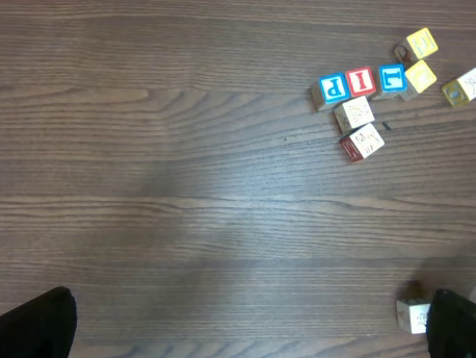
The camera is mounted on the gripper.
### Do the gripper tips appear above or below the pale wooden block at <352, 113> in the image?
below

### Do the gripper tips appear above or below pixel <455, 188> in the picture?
below

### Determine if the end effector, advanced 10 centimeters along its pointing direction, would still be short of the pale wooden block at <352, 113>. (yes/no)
yes

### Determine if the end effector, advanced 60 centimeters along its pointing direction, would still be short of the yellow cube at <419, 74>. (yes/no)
no

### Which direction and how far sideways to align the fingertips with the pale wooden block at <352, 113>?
119 millimeters right

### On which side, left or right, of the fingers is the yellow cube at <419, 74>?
right

